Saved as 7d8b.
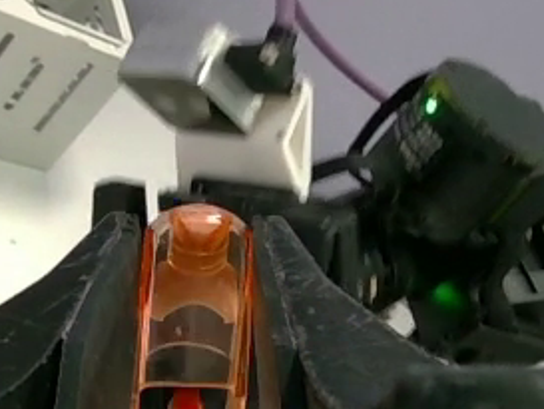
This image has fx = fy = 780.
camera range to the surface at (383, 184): 12.7 in.
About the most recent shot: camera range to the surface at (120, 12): 22.4 in.
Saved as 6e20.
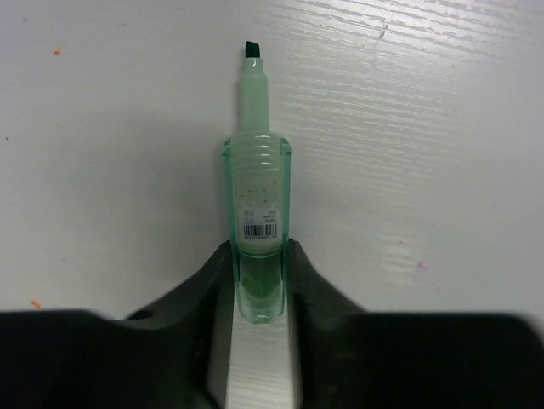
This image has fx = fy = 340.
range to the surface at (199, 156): 5.3 in.
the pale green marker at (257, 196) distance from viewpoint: 5.0 in.
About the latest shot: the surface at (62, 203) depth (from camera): 5.6 in.
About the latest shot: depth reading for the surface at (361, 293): 6.1 in.
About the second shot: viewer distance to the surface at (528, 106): 5.0 in.
